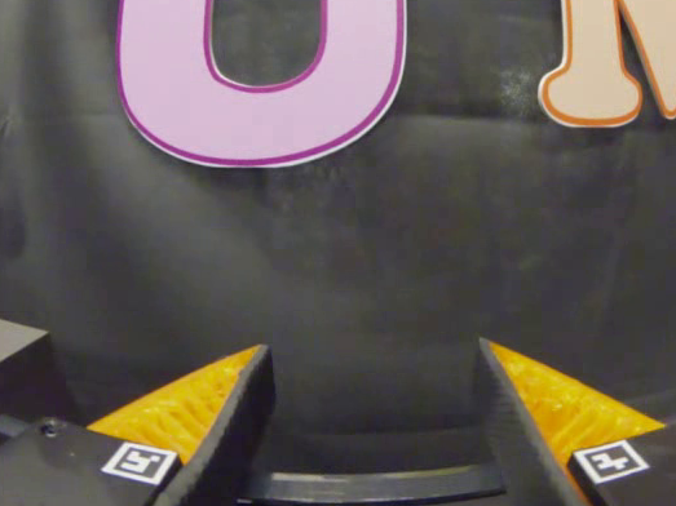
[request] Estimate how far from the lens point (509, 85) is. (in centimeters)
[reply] Approximately 28.9 cm.
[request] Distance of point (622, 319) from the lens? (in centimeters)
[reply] 35.2 cm or so.
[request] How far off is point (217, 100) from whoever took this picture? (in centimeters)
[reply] It's about 32.4 cm away.
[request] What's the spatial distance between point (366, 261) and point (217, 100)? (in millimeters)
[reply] I get 201 mm.
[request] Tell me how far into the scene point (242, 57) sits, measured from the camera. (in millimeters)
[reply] Approximately 309 mm.
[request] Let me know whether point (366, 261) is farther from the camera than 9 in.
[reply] yep
